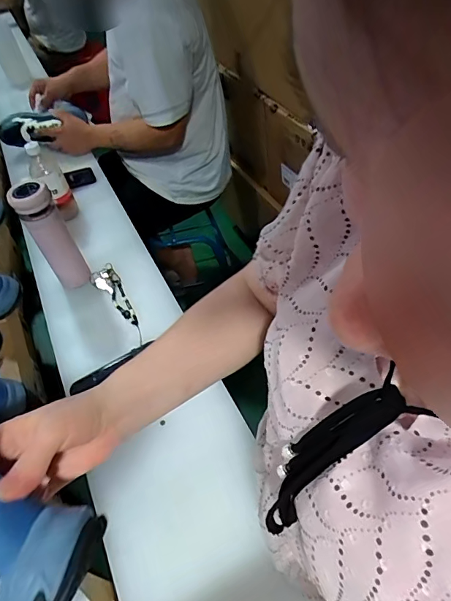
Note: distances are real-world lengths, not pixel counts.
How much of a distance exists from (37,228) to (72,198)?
0.294 meters

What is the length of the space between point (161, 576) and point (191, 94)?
3.627ft

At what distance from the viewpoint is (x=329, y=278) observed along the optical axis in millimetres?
290

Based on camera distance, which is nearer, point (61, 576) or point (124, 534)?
point (61, 576)

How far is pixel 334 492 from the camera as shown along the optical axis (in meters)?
0.257

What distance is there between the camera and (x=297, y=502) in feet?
0.961

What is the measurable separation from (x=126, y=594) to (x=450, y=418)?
48.8cm

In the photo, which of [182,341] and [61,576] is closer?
[61,576]

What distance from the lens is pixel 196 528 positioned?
0.574m

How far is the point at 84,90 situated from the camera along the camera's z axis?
1401 millimetres

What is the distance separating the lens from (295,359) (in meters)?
0.303

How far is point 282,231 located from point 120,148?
107.3 centimetres

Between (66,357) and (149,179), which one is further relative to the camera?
(149,179)

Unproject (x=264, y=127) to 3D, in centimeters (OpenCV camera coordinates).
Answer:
(12.3, -53.9, 131.4)

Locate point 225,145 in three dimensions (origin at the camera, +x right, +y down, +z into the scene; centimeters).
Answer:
(0.0, -51.1, 139.1)

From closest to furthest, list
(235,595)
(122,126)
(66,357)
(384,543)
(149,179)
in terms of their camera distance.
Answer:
(384,543), (235,595), (66,357), (122,126), (149,179)

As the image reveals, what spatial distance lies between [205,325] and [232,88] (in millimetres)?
1294

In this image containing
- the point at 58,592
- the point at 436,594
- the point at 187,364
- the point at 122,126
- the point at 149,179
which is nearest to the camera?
the point at 436,594

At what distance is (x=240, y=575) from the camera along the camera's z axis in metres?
0.546

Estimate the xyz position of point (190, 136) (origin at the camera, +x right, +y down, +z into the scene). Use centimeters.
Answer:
(-10.2, -47.9, 122.8)

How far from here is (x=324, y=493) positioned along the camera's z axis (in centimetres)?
26.4

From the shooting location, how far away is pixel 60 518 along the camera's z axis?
0.886ft

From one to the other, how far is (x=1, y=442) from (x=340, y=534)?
244mm
